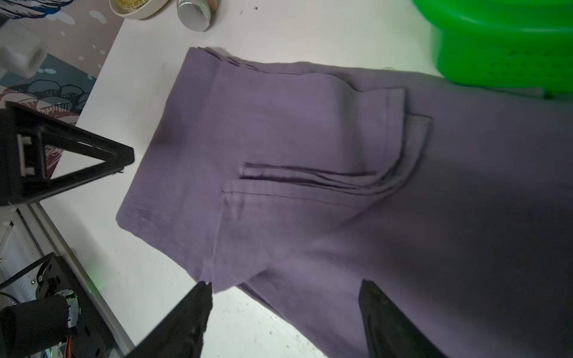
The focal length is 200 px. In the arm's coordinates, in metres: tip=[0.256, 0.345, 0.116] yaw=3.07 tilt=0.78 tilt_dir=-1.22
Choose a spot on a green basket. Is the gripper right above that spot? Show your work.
Green basket: at (510, 27)
Spot straight below the gripper: (326, 261)
Error right in the image ≈ 0.103 m
Error up in the image ≈ 0.109 m
Image right, in the arm's axes = (cos(yaw), sin(yaw)) = (cos(3.07), sin(3.07)) = (-0.997, 0.072)
Image up, in the arm's axes = (-sin(yaw), cos(yaw)) = (-0.072, -0.997)
Move = error right × image right + error up × image up = 0.103 × (-0.997, 0.072) + 0.109 × (-0.072, -0.997) = (-0.111, -0.101) m
New position = tip + move = (0.256, 0.345) + (-0.111, -0.101) = (0.145, 0.244) m
Distance to move = √((-0.111)² + (-0.101)²) = 0.150 m
Lined up (within 0.02 m)? 0.150 ≥ 0.02, so no
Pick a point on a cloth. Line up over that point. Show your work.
Cloth: at (315, 178)
Spot straight below the gripper: (326, 261)
Error right in the image ≈ -0.006 m
Error up in the image ≈ 0.073 m
Image right, in the arm's axes = (cos(yaw), sin(yaw)) = (cos(3.07), sin(3.07)) = (-0.997, 0.072)
Image up, in the arm's axes = (-sin(yaw), cos(yaw)) = (-0.072, -0.997)
Move = error right × image right + error up × image up = -0.006 × (-0.997, 0.072) + 0.073 × (-0.072, -0.997) = (0.001, -0.073) m
New position = tip + move = (0.256, 0.345) + (0.001, -0.073) = (0.257, 0.272) m
Distance to move = √(0.001² + (-0.073)²) = 0.073 m
Lined up before the move (within 0.02 m)? 0.073 ≥ 0.02, so no
